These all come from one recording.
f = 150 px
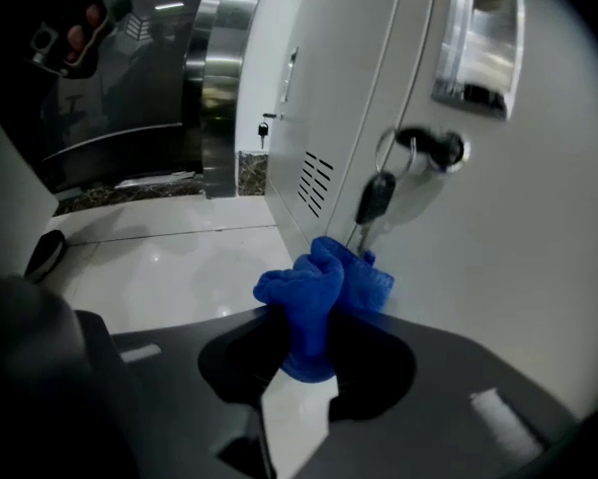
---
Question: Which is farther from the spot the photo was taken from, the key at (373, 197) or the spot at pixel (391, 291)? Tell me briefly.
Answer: I think the spot at pixel (391, 291).

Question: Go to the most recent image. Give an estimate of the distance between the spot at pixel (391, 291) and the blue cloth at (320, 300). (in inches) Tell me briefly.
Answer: 2.0 inches

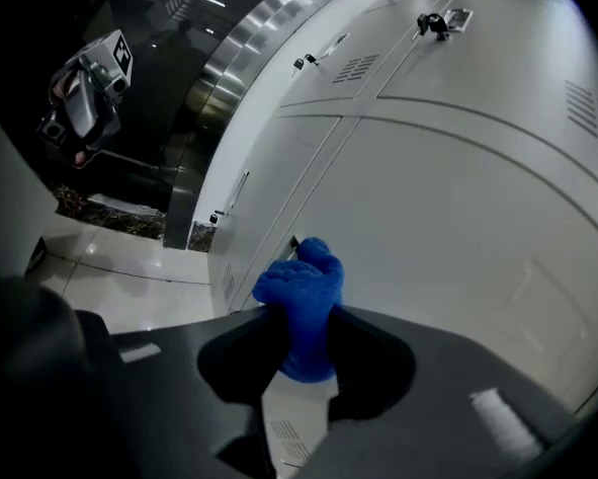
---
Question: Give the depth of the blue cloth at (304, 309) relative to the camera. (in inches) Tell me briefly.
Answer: Around 3.5 inches.

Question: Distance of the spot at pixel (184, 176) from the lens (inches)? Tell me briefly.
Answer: It's about 13.4 inches away.

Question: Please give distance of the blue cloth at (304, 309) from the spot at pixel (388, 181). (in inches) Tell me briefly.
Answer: My estimate is 4.3 inches.

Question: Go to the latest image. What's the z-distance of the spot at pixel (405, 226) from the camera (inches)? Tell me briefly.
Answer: It's roughly 3.5 inches from the lens.

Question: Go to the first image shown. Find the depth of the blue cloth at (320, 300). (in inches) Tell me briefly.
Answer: The camera is 3.6 inches from the blue cloth at (320, 300).

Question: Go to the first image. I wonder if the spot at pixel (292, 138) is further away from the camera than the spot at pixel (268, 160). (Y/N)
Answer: N

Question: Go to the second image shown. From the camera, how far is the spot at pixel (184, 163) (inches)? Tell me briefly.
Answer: I'd estimate 12.7 inches.

